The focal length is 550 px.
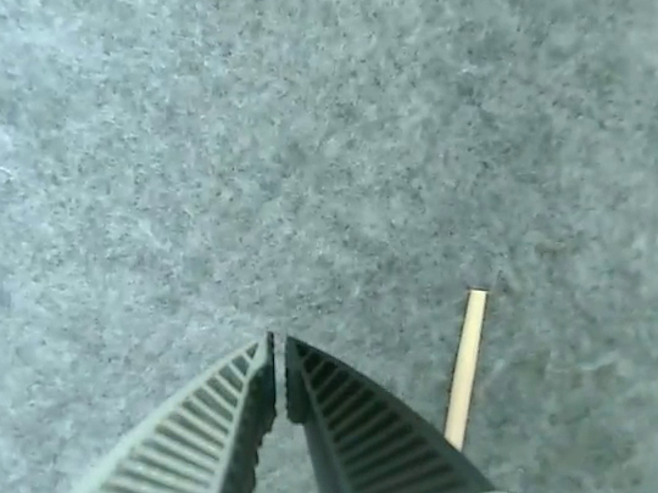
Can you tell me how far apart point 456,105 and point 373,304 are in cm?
6.1

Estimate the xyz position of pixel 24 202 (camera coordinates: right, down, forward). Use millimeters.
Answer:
(-78, -11, 140)

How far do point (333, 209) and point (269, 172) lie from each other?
20 mm

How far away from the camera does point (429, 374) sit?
0.164 m

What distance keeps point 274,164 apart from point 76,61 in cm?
5.6

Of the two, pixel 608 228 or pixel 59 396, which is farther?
pixel 608 228

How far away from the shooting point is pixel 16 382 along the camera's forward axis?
0.144 m

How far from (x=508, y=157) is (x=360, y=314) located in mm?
62

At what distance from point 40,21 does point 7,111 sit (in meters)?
0.024

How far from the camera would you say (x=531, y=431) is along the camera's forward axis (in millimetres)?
172

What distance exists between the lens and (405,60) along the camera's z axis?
0.153m

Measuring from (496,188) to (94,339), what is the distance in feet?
0.394

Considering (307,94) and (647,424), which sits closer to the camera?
(307,94)

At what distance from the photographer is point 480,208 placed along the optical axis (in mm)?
161

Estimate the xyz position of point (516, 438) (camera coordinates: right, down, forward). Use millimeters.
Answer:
(58, 60, 172)

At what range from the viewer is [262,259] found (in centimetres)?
15.2

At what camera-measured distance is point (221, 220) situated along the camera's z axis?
14.9 centimetres

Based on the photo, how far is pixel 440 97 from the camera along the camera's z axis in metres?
0.155

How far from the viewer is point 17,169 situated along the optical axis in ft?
0.457

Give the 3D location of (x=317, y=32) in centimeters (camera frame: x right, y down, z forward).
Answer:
(-0.3, -5.7, 14.8)

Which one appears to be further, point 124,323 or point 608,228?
point 608,228
